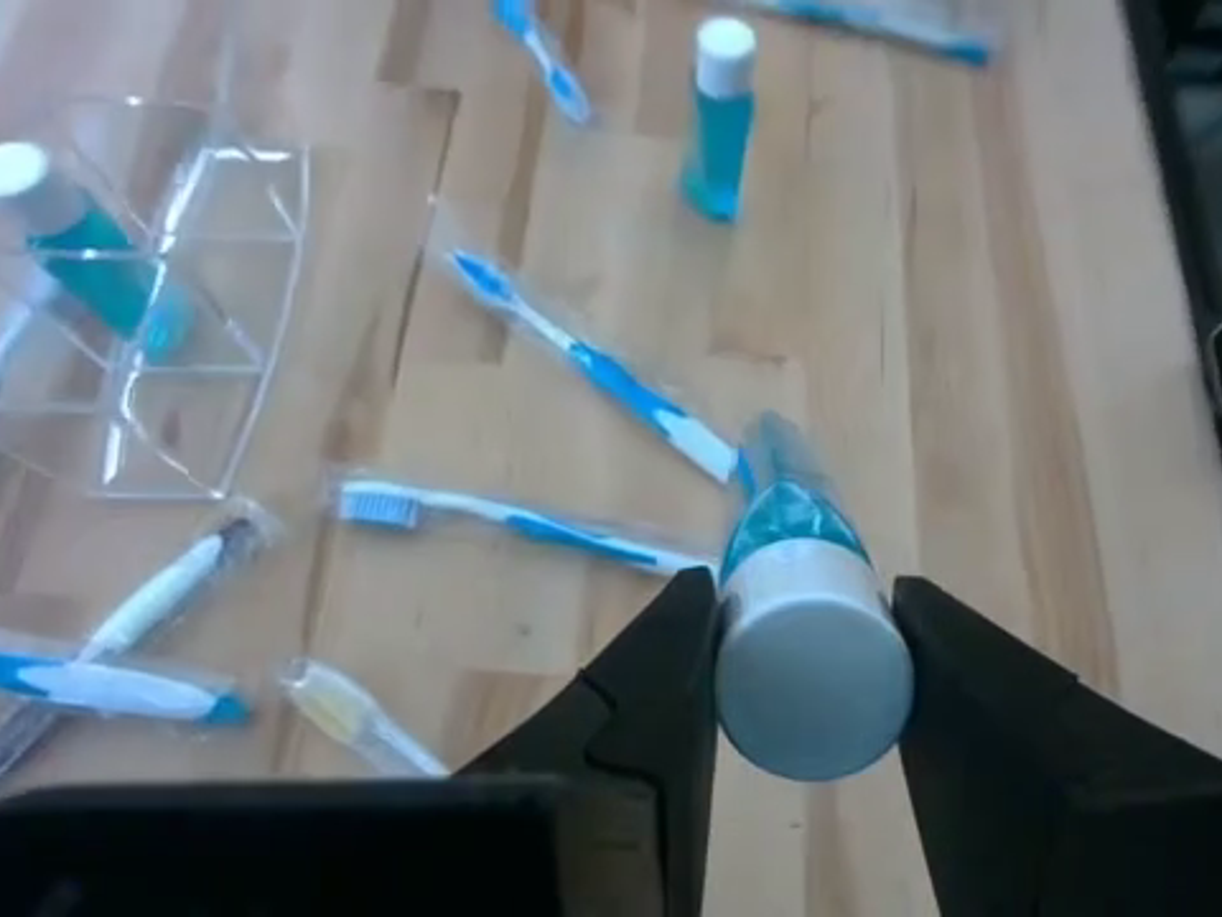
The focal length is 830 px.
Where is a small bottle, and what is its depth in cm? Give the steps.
Position in the image: (793, 599)
Edges: (724, 597), (884, 597)
Size in the image = 884 − 724 = 160 px
Real size ≈ 1.8 cm
Depth = focal length × real size / size in the image = 830 × 1.8 / 160 = 9.3 cm
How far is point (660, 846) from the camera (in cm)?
6.4
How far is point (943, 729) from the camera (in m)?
0.080
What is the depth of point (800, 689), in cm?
8.6
